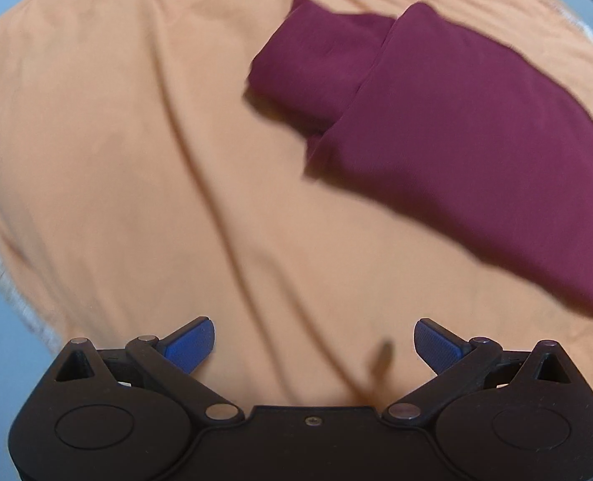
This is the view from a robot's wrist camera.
Work out how far pixel <249, 166> is from the camera's viewpoint. Measure in centimetres. Answer: approximately 20cm
Tell me the distance from the camera to pixel <353, 251>. Measure in centimetres. Answer: approximately 19cm
Q: distance between pixel <189, 235> and pixel <249, 166>, in centimetres? Answer: approximately 6cm
What's the camera depth reading for pixel <61, 202>, in centimetres? Answer: approximately 18cm
Is pixel <189, 235> at less than 10cm from the camera? Answer: no
